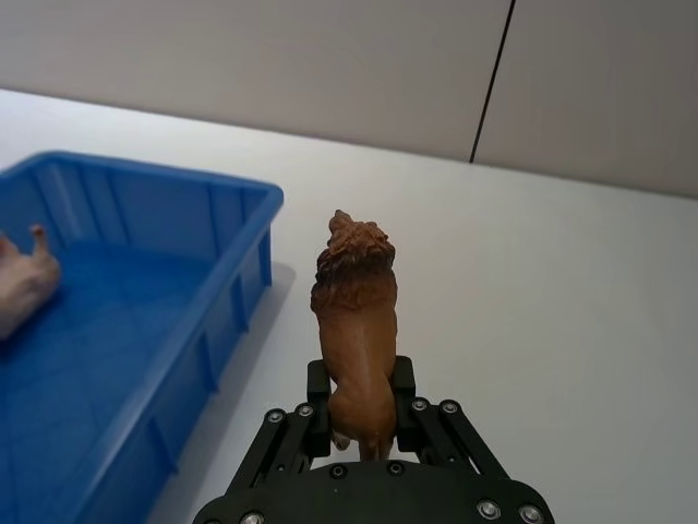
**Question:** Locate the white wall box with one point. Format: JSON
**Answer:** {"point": null}

**Question:** Do you have the box in sight? Format: JSON
**Answer:** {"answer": true}

